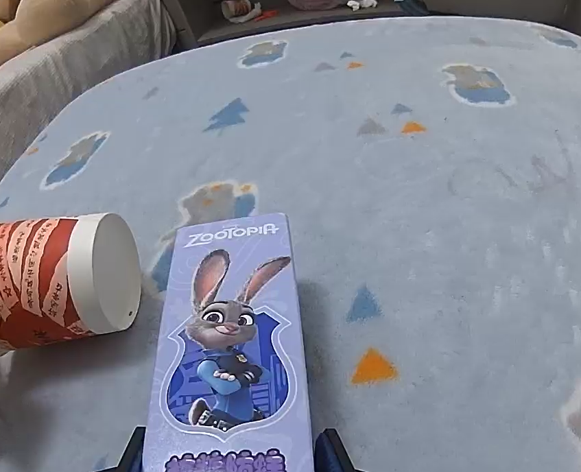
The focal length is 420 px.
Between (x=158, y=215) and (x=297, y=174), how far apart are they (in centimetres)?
8.5

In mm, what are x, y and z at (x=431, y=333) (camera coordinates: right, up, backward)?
(54, -35, -151)

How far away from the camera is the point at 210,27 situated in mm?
1245

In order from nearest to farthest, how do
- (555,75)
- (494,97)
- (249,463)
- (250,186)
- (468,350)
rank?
1. (249,463)
2. (468,350)
3. (250,186)
4. (494,97)
5. (555,75)

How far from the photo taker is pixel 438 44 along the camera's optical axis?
379 millimetres

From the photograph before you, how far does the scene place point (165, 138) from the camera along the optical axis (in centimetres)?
32.4

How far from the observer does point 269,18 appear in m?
1.17

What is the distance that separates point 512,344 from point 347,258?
0.08 meters

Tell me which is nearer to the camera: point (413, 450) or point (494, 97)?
point (413, 450)

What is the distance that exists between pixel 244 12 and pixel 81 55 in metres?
0.59

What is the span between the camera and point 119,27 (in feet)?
3.52

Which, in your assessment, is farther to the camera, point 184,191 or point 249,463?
point 184,191

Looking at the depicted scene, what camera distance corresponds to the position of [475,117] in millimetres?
263

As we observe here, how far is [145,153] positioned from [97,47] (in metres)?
0.88

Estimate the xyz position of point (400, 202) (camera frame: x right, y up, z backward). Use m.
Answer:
(0.056, 0.018, -0.209)

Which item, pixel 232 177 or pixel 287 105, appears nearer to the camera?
pixel 232 177

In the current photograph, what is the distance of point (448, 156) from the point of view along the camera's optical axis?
0.23m

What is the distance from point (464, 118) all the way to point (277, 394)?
238 mm

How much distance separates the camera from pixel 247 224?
0.16m

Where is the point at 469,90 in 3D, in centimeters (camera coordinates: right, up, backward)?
(14.0, 11.9, -29.6)

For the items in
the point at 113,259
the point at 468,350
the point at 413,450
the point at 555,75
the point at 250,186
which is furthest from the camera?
the point at 555,75

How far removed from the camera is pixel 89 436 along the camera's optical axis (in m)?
0.14

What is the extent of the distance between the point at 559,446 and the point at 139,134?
0.36 meters
